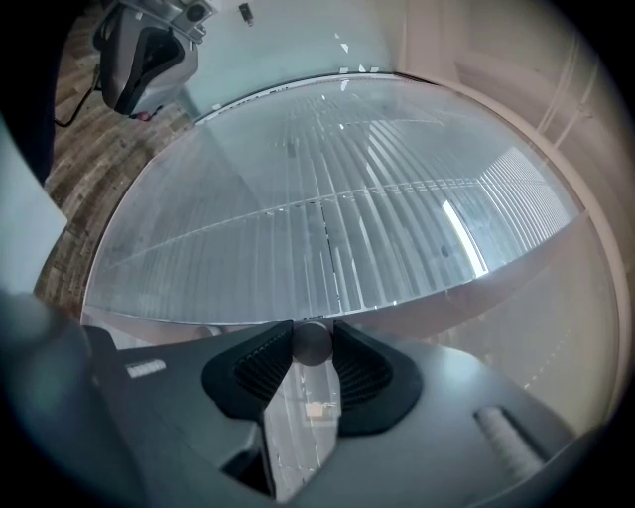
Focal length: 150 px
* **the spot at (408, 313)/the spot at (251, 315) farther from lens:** The spot at (251, 315)
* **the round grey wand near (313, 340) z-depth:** 4.2 inches
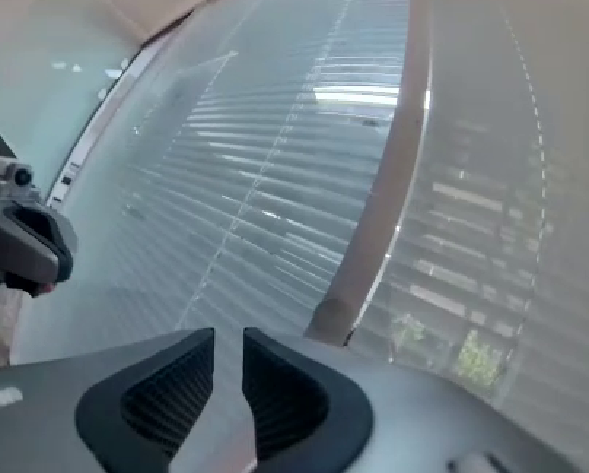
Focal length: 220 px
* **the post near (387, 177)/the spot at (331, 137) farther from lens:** The spot at (331, 137)
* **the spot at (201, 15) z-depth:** 24.6 inches
